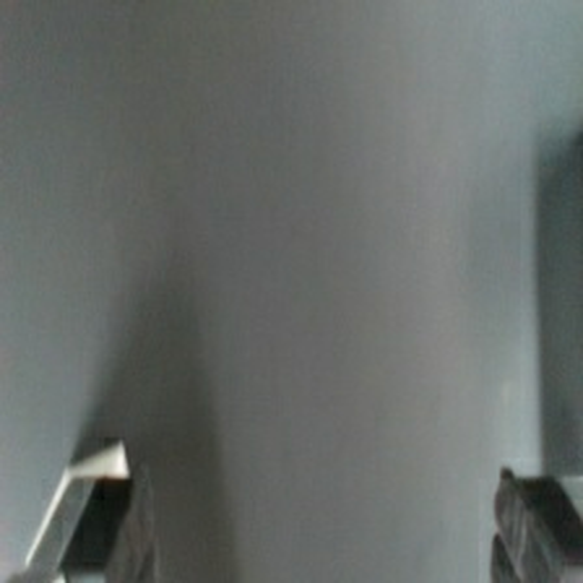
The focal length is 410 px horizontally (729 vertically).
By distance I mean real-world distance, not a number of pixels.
How far apart, point to point, are pixel (102, 253) and pixel (441, 316)?

approximately 5.0 inches

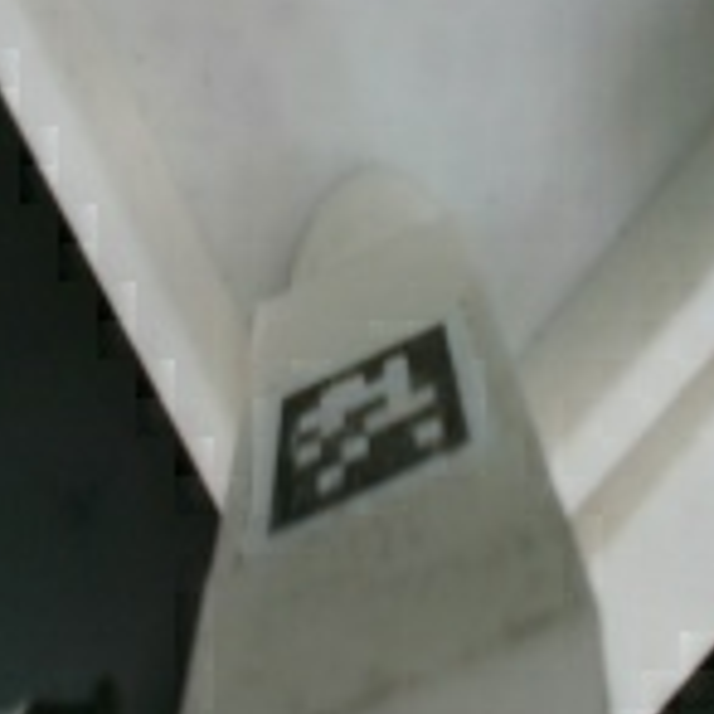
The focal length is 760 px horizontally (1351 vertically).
How far apart, point to point, are pixel (444, 157) and pixel (99, 614)?

approximately 3.3 inches

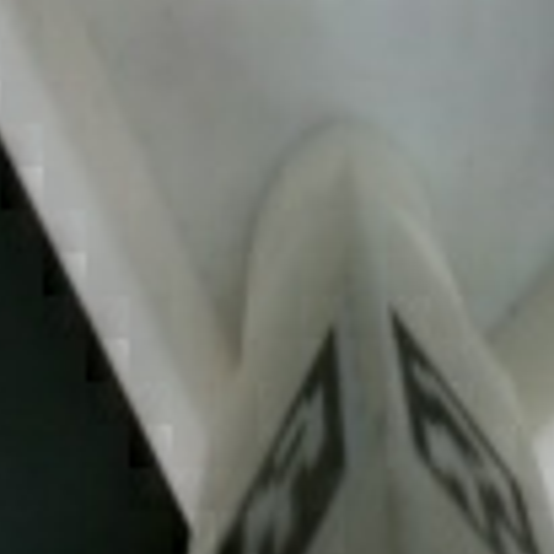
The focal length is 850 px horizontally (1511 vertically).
How far apart, point to point, are pixel (40, 104) and pixel (325, 320)?

approximately 1.7 inches

